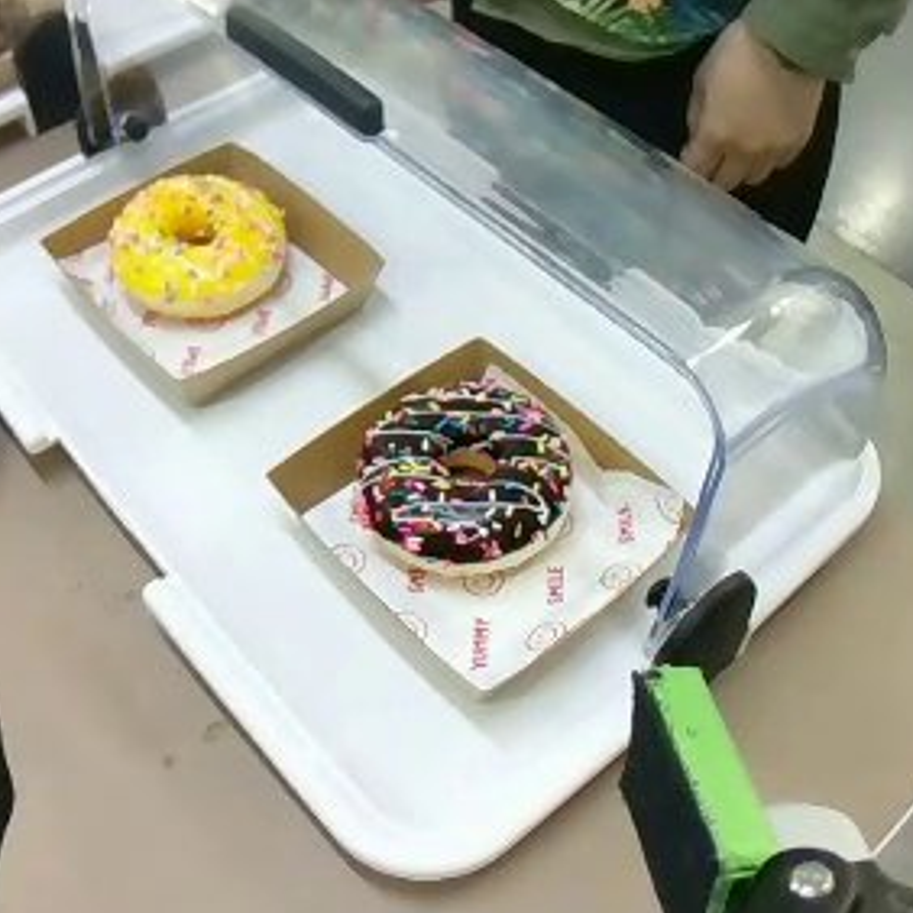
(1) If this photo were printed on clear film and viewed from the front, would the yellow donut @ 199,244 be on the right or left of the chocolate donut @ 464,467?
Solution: left
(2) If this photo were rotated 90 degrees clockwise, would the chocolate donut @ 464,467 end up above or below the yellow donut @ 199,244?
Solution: below
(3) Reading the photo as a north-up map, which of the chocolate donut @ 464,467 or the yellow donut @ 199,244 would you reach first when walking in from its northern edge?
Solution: the yellow donut
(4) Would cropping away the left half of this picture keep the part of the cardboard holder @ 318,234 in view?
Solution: no
